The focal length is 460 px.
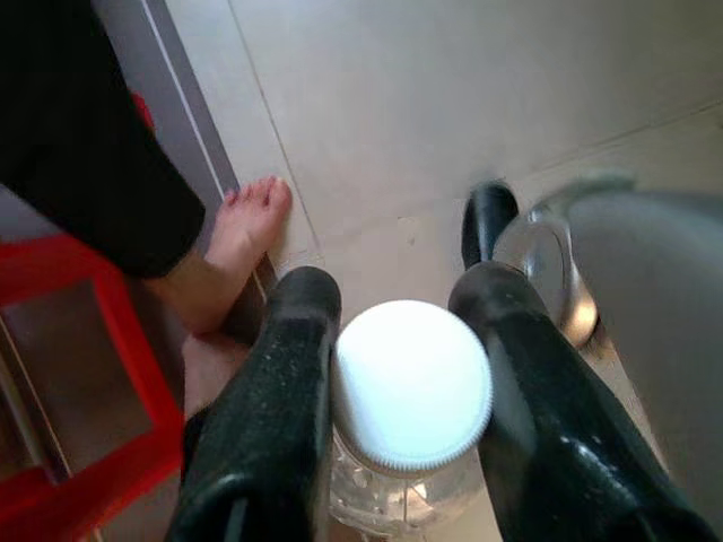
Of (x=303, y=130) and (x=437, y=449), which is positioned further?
(x=303, y=130)

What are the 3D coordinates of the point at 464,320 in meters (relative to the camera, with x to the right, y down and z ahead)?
(0.019, 0.011, 0.090)

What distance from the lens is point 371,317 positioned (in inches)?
3.17

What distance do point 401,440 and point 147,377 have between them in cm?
75.9

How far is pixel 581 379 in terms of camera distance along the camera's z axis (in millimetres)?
63

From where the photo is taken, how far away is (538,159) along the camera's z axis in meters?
0.608

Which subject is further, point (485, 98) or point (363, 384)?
point (485, 98)

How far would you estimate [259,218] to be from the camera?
2.133 feet

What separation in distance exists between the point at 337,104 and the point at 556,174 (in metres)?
0.308

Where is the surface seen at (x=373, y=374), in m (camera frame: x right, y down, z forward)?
(0.001, 0.018, 0.075)

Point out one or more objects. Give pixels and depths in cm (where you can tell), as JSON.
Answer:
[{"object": "tiled floor", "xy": [452, 102], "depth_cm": 61.0}, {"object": "red stool", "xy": [132, 348], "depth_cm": 71.2}, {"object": "white-capped clear jar", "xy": [409, 390]}]

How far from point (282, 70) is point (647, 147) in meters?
0.495

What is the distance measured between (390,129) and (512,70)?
17.4 centimetres

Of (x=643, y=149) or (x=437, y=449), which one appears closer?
(x=437, y=449)

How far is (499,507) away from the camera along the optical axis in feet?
0.233

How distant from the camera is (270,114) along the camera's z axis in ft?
2.124

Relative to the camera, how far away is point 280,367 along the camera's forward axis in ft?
0.210

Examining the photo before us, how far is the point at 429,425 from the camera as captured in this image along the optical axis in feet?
0.232
